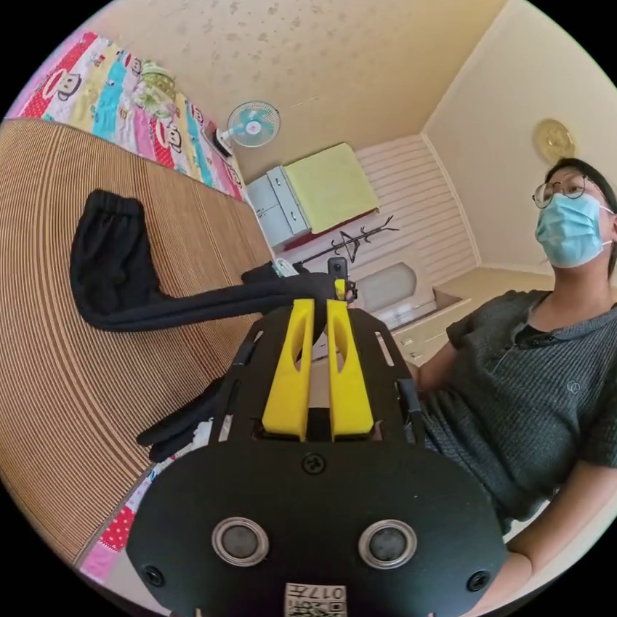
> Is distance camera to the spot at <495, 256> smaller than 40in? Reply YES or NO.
NO
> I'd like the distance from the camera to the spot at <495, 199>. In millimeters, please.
It's roughly 1682mm from the lens.
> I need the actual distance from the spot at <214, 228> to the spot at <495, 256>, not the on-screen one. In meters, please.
Around 3.530m, point to point.
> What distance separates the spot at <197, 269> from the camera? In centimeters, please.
Close to 70.1cm.
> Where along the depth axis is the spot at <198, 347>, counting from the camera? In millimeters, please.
It's roughly 590mm from the lens.
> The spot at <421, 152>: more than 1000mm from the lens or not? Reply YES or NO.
YES
